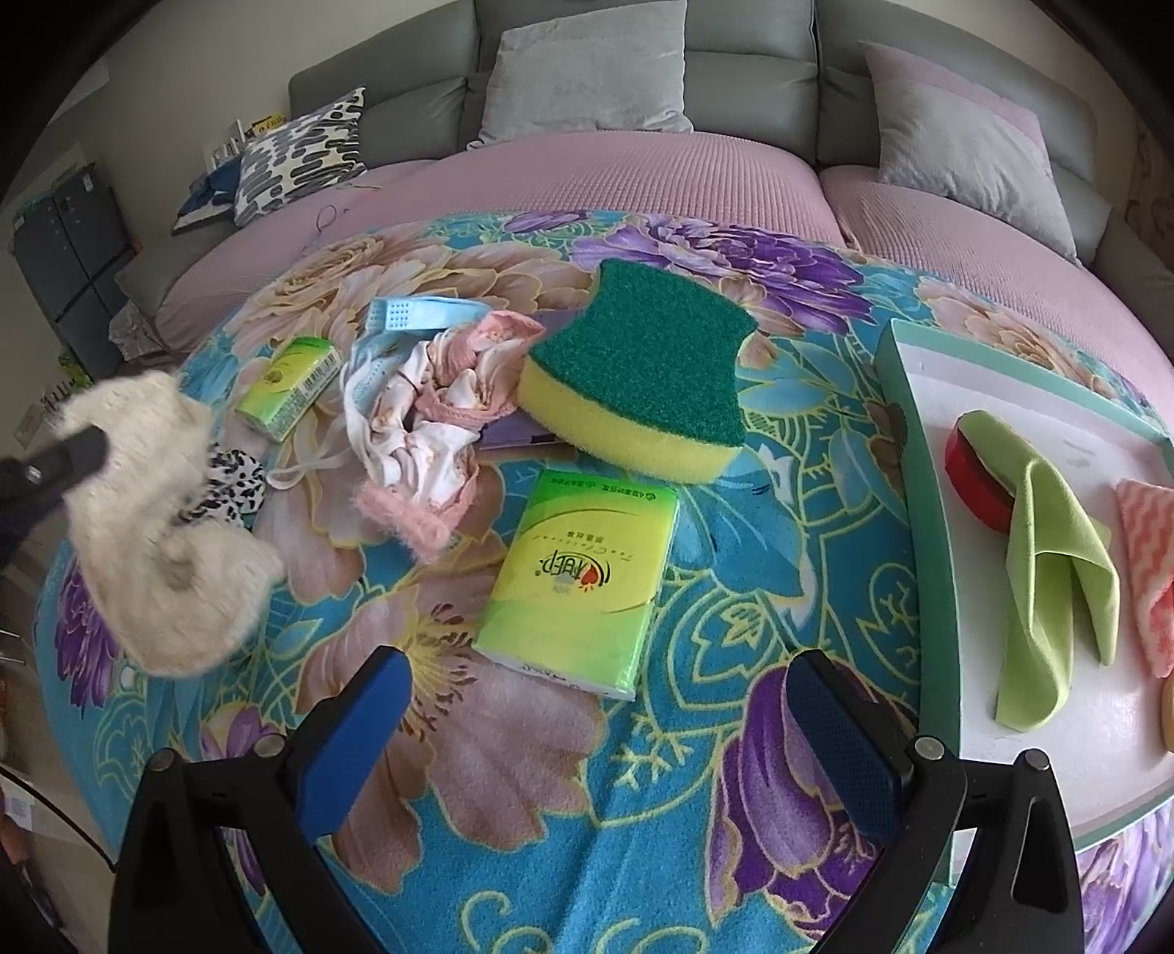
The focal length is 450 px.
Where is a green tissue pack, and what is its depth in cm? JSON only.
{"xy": [569, 614], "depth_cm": 12.1}
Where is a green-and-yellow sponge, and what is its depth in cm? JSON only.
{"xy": [637, 385], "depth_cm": 13.9}
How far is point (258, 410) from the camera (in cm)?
19.5
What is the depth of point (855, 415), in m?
0.176
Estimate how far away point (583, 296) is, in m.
0.241
